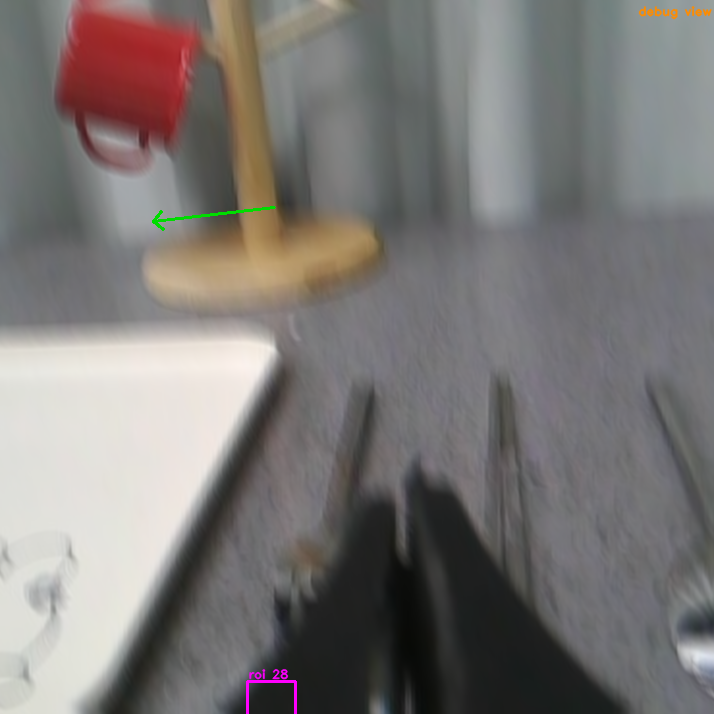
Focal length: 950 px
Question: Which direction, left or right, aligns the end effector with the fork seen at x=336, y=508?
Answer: Left

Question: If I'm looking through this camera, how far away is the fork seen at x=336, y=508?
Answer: 12.6 in

